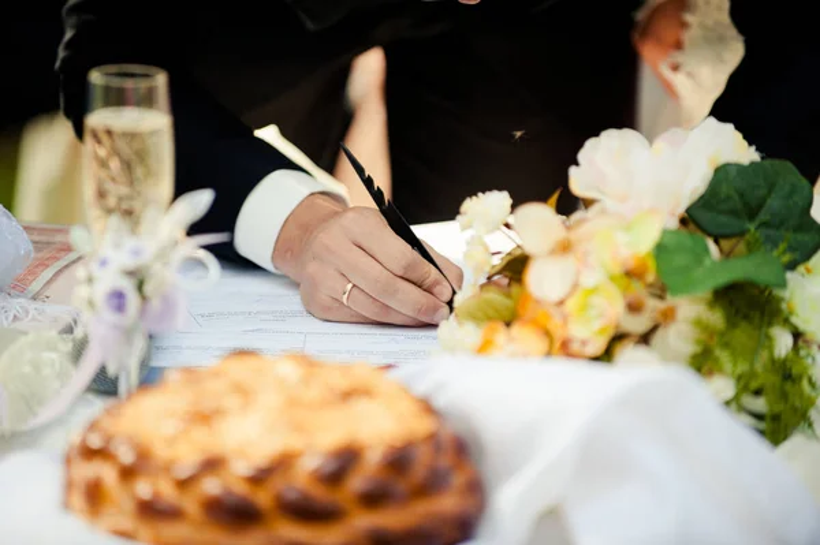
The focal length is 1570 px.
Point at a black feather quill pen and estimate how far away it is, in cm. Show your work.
Location: (392, 215)
Edges: (342, 144), (451, 308)
Apparent size = sqrt((451 - 342)^2 + (308 - 144)^2) = 197 px
Physical size ≈ 14.6 cm
Distance = focal length * physical size / apparent size = 1570 * 14.6 / 197 = 116.4 cm
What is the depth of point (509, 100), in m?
1.695
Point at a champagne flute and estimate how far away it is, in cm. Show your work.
Location: (127, 168)
Edges: (127, 64), (127, 395)
Apparent size = 395 - 64 = 331 px
Physical size ≈ 18.6 cm
Distance = focal length * physical size / apparent size = 1570 * 18.6 / 331 = 88.2 cm
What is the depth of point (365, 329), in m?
1.243
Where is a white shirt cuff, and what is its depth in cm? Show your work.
Location: (272, 212)
Edges: (239, 254), (306, 174)
Apparent size = sqrt((306 - 239)^2 + (254 - 174)^2) = 104 px
Physical size ≈ 9.4 cm
Distance = focal length * physical size / apparent size = 1570 * 9.4 / 104 = 141.9 cm
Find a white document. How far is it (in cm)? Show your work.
Location: (291, 325)
Edges: (157, 339), (510, 246)
Apparent size = sqrt((510 - 157)^2 + (339 - 246)^2) = 365 px
Physical size ≈ 28.3 cm
Distance = focal length * physical size / apparent size = 1570 * 28.3 / 365 = 121.7 cm
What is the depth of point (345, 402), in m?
0.808
